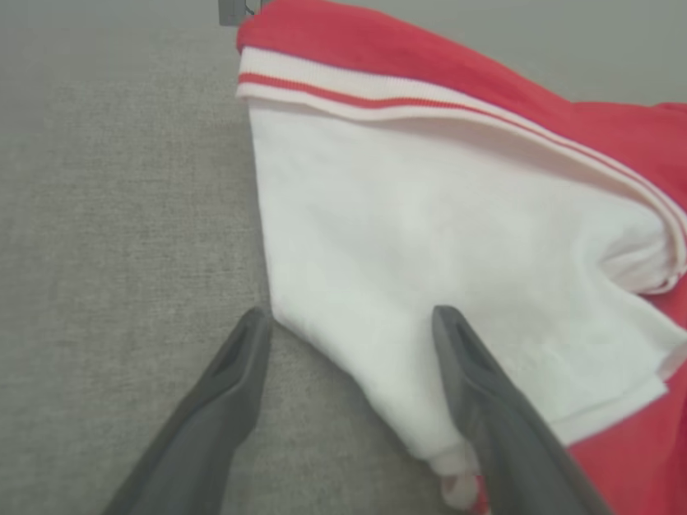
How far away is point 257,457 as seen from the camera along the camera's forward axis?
0.293ft

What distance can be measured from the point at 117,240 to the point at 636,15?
81.0 centimetres

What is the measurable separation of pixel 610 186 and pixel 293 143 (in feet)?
0.33

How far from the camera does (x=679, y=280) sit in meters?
0.13

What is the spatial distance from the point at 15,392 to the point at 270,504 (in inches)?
2.48

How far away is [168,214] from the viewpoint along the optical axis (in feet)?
0.43

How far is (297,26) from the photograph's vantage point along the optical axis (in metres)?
0.14

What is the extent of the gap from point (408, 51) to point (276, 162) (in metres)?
0.06

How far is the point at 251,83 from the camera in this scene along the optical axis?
13.0cm

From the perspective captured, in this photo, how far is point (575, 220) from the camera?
11.7 cm

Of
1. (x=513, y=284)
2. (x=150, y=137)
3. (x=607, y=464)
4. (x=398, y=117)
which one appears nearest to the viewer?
(x=607, y=464)

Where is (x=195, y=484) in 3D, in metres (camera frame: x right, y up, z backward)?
(-0.024, -0.036, -0.062)

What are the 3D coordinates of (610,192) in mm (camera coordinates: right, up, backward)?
(83, 20, -122)

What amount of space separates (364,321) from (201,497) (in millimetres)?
58

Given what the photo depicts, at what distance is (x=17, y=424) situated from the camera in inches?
3.36

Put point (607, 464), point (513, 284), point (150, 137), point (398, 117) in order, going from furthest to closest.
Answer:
point (150, 137)
point (398, 117)
point (513, 284)
point (607, 464)

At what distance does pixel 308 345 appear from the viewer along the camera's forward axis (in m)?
0.11

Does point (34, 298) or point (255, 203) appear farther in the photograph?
point (255, 203)

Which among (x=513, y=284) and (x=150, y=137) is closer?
(x=513, y=284)

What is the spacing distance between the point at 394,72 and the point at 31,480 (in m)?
0.15

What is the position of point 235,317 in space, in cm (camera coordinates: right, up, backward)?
(-2.9, -1.7, -11.1)

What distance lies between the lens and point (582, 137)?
0.13 meters

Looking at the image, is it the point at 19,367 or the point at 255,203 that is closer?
the point at 19,367
